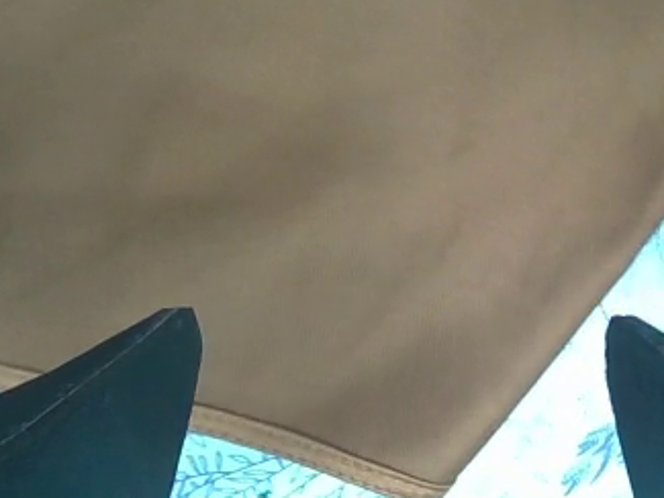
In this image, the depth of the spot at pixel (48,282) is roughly 7.9 inches.
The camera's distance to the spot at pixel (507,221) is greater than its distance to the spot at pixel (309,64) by 1.2 inches.
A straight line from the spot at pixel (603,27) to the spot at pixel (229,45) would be 4.0 inches long.
